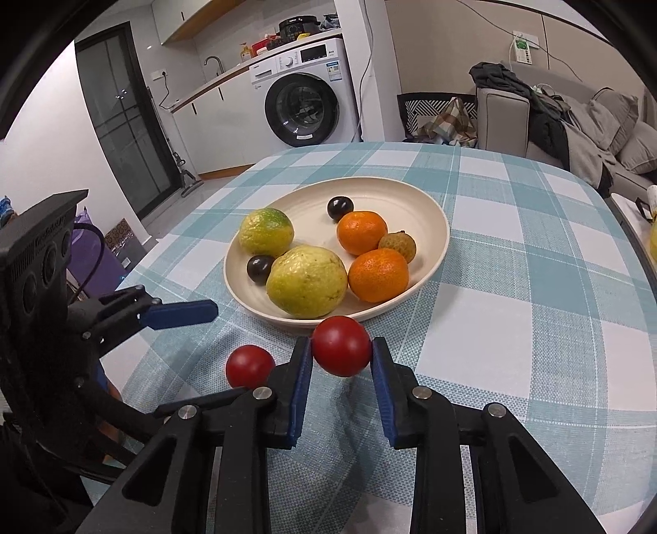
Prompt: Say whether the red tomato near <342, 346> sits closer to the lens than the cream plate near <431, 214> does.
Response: Yes.

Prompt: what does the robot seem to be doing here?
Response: picking up a small red tomato-like fruit, maybe to put on the plate

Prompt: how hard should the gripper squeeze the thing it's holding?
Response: gently, it could bruise or burst

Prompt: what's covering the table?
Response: a blue and white checked tablecloth

